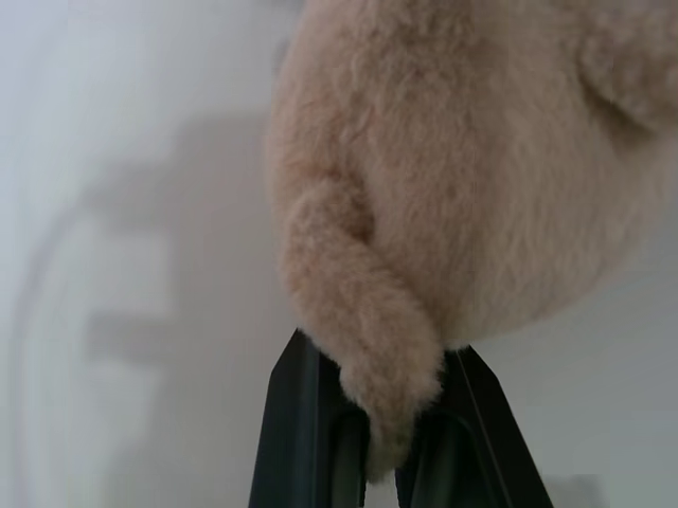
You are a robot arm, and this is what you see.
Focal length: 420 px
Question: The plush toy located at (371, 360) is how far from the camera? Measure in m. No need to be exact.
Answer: It's about 0.06 m away.

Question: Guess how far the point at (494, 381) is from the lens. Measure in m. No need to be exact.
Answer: Around 0.06 m.

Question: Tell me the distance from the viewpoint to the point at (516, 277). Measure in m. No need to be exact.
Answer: Approximately 0.06 m.

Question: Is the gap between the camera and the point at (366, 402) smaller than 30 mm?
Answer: No

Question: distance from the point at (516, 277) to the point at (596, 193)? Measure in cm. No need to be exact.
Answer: About 2 cm, straight-line.

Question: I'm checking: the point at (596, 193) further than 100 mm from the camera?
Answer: No

